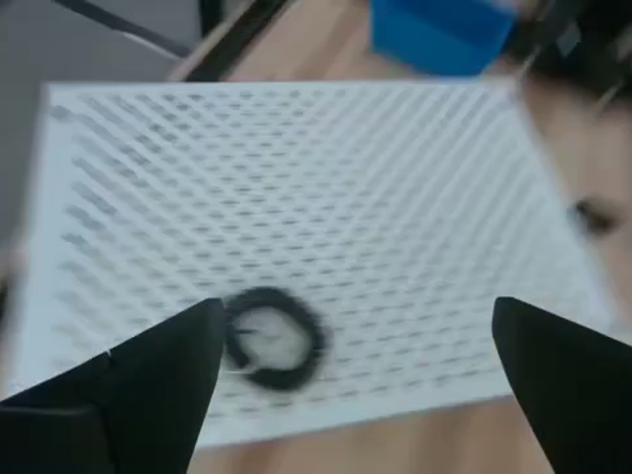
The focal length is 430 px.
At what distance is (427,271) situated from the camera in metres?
0.24

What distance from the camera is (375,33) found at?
49.8 cm

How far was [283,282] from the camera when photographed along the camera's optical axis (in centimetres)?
22.1

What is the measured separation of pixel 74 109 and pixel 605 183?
20.84 inches

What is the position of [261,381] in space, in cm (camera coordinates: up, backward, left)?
(-6.5, -19.2, 2.5)

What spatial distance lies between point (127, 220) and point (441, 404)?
0.604 feet

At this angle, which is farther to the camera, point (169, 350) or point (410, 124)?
point (410, 124)

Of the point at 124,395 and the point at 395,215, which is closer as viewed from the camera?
the point at 124,395

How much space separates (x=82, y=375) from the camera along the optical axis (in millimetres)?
66

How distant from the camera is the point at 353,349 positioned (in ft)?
0.69

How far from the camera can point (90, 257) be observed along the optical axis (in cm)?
21.1

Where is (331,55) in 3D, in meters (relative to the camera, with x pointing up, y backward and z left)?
(0.215, -0.507, -0.018)

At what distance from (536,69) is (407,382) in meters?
0.50

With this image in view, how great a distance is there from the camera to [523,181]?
27.9 cm

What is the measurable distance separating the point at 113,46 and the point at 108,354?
6.151 feet

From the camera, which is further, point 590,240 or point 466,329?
point 590,240

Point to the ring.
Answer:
[273, 337]

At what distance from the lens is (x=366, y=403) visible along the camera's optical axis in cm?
20.0
